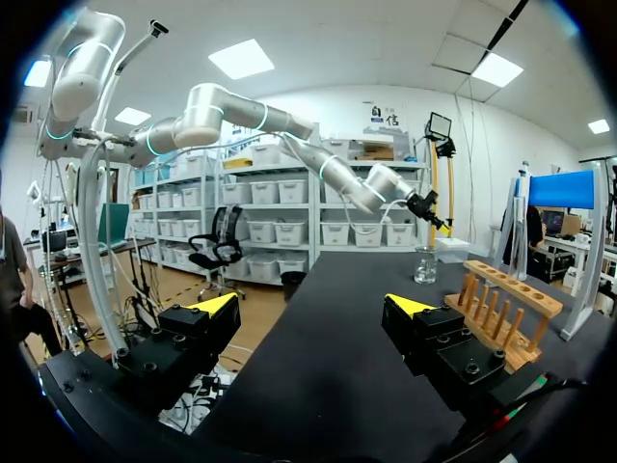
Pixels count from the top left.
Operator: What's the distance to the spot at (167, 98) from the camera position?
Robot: It's 2.07 m away.
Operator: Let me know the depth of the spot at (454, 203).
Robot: Looks like 2.11 m.
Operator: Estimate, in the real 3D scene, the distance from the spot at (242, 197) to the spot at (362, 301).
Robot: The distance is about 2.00 m.
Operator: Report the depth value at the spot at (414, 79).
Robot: The camera is 1.89 m from the spot at (414, 79).
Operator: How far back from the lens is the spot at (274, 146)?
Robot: Estimated at 2.05 m.
